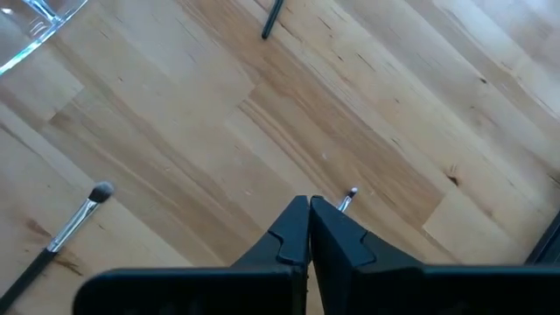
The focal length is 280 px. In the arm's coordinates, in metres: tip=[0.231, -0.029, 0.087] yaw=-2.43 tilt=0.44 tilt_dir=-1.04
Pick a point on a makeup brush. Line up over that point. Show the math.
Makeup brush: at (103, 189)
Going straight down, the gripper lands at: (288, 193)
Gap right in the picture ≈ -0.128 m
Gap up in the picture ≈ 0.003 m
Picture right, in the arm's axes = (cos(yaw), sin(yaw)) = (cos(-2.43), sin(-2.43)) = (-0.757, -0.653)
Picture up, in the arm's axes = (-sin(yaw), cos(yaw)) = (0.653, -0.757)
Move = gap right × picture right + gap up × picture up = -0.128 × (-0.757, -0.653) + 0.003 × (0.653, -0.757) = (0.099, 0.081) m
Goal = tip + move = (0.231, -0.029) + (0.099, 0.081) = (0.330, 0.052) m
Length of the move = √(0.099² + 0.081²) = 0.128 m
Lined up before the move (within 0.02 m)? 0.128 ≥ 0.02, so no
